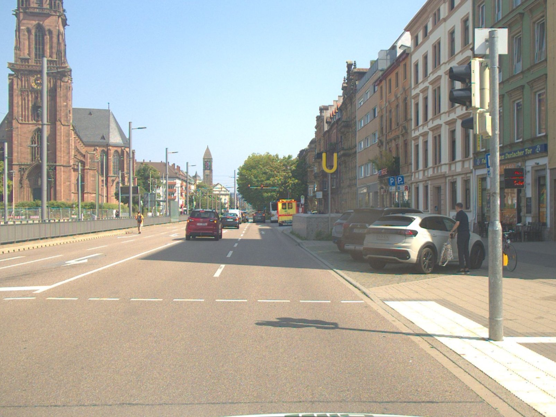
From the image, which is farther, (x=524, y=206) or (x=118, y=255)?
(x=524, y=206)

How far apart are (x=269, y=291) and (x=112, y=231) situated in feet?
108

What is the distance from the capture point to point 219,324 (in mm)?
7433

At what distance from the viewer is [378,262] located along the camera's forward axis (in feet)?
49.7

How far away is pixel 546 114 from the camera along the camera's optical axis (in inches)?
1041

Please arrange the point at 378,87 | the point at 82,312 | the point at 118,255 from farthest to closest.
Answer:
the point at 378,87, the point at 118,255, the point at 82,312

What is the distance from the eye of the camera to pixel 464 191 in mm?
37346

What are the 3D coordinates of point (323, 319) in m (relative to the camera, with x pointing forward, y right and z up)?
(7.90, 0.64, -1.49)

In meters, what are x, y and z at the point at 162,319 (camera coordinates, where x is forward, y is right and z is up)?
(7.69, -1.57, -1.44)

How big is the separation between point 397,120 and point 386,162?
4.52 meters

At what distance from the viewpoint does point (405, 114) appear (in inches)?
2038

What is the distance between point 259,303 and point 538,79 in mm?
23216

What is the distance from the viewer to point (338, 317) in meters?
8.09

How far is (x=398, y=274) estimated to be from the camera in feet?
44.4

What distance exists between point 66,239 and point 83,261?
608 inches

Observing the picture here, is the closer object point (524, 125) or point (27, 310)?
point (27, 310)

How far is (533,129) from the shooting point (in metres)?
27.8

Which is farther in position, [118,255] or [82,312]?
[118,255]

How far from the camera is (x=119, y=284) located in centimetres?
1129

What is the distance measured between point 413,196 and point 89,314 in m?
43.8

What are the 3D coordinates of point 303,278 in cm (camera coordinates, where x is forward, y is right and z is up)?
(1270, 58, -152)

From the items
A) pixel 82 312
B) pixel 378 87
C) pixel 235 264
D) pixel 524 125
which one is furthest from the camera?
pixel 378 87

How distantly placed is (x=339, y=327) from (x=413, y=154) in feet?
143
